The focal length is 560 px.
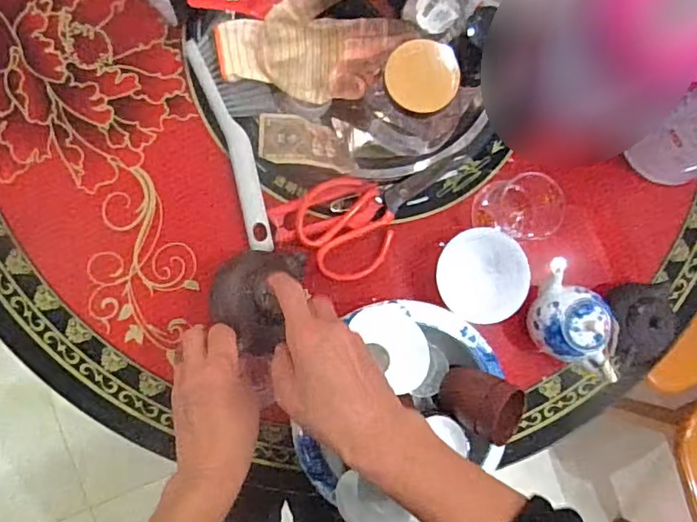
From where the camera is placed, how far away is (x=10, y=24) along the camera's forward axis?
0.549m

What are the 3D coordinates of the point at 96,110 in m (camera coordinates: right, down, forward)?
(-0.251, -0.150, 0.560)

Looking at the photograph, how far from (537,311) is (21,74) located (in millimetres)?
558

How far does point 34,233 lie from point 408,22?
41.1 centimetres

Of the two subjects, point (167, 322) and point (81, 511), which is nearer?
point (167, 322)

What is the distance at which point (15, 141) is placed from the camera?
549 mm

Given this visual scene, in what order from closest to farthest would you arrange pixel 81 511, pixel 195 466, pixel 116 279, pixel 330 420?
pixel 330 420
pixel 195 466
pixel 116 279
pixel 81 511

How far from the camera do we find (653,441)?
1178mm

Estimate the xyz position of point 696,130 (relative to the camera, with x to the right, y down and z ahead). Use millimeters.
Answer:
(321, -121, 520)

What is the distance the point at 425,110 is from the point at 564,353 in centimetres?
27.2

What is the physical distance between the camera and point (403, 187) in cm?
58.8

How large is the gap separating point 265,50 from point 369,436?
1.213 feet

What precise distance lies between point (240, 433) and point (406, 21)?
395mm

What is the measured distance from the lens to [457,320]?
53.6 centimetres

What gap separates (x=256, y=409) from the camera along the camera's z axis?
458 mm

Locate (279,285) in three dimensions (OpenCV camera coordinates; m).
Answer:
(-0.052, 0.018, 0.426)

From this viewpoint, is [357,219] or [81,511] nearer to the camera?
[357,219]

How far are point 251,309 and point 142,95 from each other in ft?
0.816

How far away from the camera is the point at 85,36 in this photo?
56.0cm

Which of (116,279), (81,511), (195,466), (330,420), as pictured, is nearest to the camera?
(330,420)

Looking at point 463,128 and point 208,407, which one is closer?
point 208,407

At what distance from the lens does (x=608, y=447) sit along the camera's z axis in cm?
126.0

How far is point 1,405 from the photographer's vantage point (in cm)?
111.8
